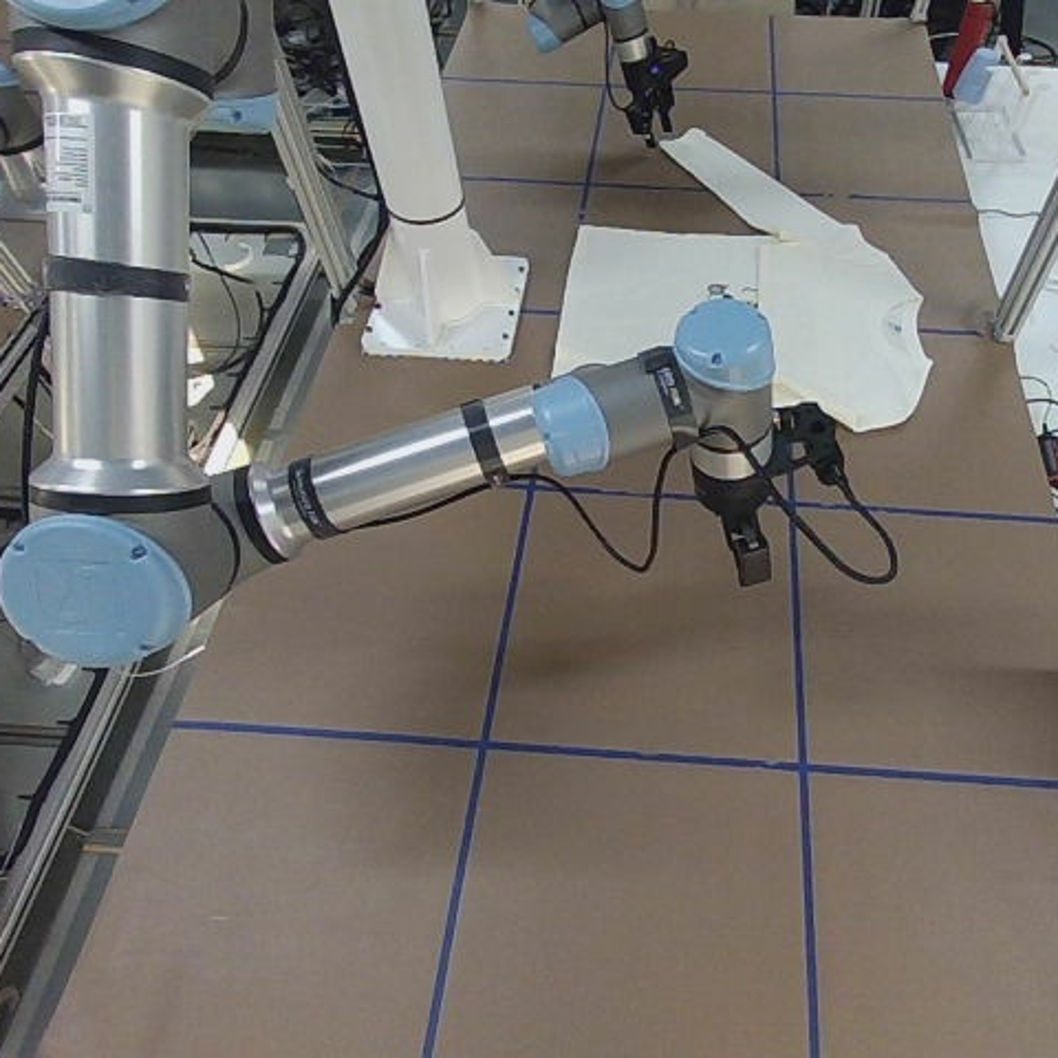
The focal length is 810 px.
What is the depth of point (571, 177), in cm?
172.2
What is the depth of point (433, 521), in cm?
121.8
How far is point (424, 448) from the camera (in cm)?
72.9
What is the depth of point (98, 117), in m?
0.526
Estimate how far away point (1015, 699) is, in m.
1.056
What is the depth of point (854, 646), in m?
1.097
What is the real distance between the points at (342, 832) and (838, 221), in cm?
139.8
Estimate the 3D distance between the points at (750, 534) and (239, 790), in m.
0.703
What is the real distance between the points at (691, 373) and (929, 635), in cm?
66.8
